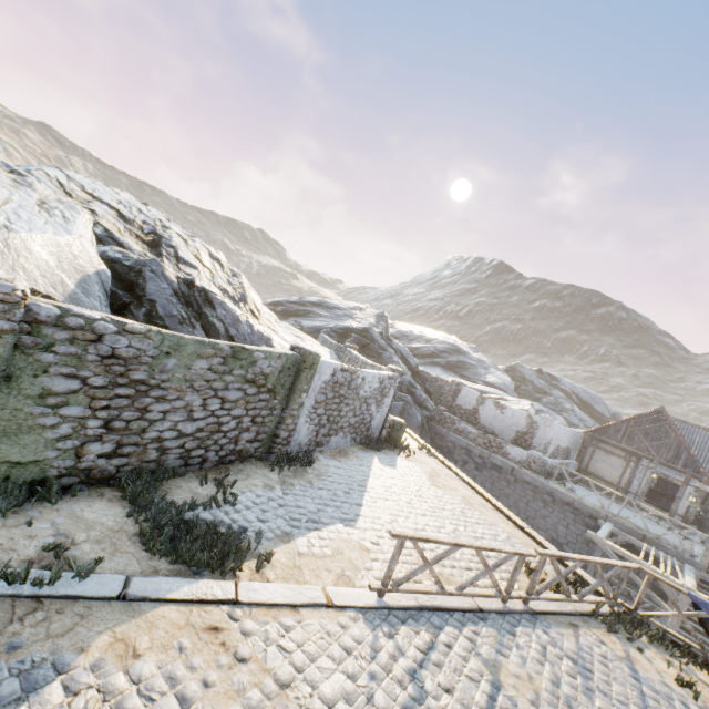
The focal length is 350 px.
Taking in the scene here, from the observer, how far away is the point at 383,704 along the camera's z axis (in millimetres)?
4348

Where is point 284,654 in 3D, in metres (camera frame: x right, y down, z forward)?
(-0.90, 3.82, 4.52)

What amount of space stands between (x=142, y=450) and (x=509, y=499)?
1916cm

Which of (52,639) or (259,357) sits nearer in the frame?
(52,639)

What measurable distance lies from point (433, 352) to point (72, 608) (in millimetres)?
32411

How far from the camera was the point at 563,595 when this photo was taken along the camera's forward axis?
7789 millimetres

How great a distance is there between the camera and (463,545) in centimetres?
638

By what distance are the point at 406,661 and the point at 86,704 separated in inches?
151

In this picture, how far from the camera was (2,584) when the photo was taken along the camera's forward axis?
4070 millimetres

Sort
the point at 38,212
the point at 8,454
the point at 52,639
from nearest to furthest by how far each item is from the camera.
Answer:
the point at 52,639 < the point at 8,454 < the point at 38,212

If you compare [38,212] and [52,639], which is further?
[38,212]

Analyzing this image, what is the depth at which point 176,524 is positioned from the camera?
5.91 meters

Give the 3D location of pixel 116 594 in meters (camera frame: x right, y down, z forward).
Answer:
(-2.97, 3.00, 4.44)

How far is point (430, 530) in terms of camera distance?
9094mm

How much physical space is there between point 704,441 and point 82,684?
3329cm

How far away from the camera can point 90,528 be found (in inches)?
210

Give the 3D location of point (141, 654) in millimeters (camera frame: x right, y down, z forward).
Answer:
(-2365, 3323, 3932)

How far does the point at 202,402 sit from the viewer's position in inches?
296

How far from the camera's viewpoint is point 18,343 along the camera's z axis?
486cm

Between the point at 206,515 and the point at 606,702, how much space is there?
7257 millimetres

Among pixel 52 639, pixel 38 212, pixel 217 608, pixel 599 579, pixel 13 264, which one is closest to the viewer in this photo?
pixel 52 639

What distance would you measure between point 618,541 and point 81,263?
22.2 meters
